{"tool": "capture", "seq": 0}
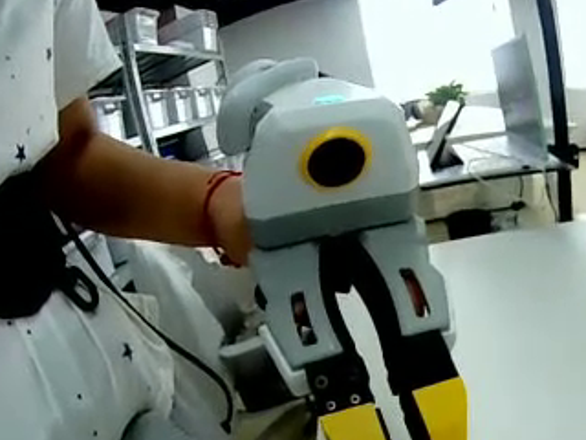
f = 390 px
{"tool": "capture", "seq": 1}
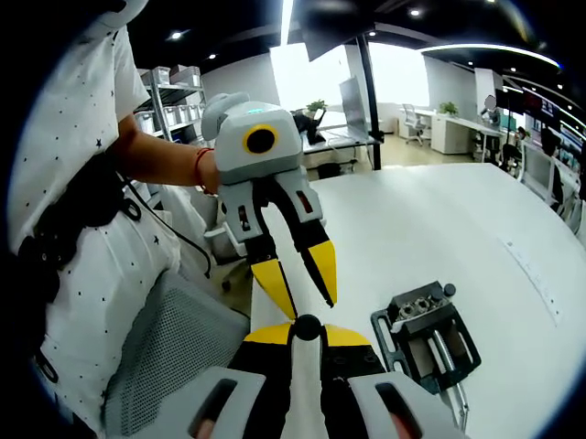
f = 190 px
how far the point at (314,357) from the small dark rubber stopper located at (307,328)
0.5 feet
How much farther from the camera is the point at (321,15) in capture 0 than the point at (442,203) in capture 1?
12.3 feet
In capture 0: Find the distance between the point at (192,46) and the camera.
8.8 feet
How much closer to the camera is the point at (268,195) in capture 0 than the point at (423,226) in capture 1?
0.7 feet
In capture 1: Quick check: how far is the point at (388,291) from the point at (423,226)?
0.7 feet
